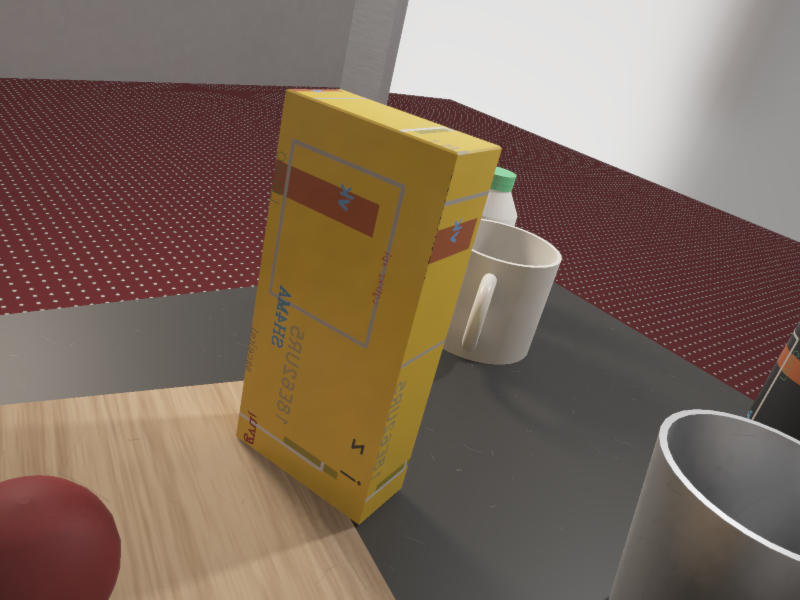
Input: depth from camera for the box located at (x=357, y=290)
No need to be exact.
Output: approximately 273 mm
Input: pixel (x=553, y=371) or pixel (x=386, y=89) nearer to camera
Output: pixel (x=553, y=371)
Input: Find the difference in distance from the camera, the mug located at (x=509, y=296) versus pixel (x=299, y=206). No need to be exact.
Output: approximately 176 mm
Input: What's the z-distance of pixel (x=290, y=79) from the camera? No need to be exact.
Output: approximately 4943 mm
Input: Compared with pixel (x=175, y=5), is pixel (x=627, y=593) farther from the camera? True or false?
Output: false
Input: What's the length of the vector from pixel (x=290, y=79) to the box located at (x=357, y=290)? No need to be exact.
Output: approximately 5028 mm
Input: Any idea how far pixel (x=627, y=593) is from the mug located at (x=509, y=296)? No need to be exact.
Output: approximately 223 mm
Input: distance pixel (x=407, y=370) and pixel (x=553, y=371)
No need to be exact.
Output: approximately 243 mm
